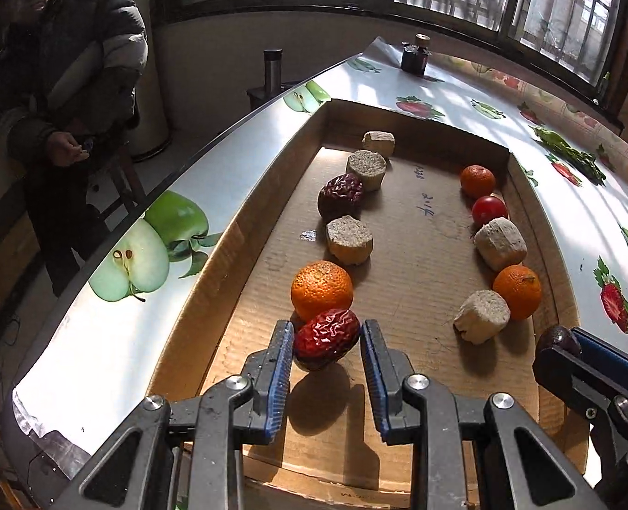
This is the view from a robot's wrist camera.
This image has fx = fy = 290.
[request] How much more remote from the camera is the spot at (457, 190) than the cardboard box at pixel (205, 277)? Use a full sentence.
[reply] Compared with the cardboard box at pixel (205, 277), the spot at (457, 190) is farther from the lens by 106 mm.
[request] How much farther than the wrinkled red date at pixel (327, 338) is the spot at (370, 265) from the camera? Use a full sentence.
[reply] Along the depth axis, the spot at (370, 265) lies beyond the wrinkled red date at pixel (327, 338) by 61 mm.
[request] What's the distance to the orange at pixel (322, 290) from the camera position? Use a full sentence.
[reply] The camera sees the orange at pixel (322, 290) at a depth of 132 mm.
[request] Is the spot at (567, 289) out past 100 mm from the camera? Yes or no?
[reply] yes
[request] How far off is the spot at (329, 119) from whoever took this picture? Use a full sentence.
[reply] Relative to the camera, the spot at (329, 119) sits at a depth of 267 mm.
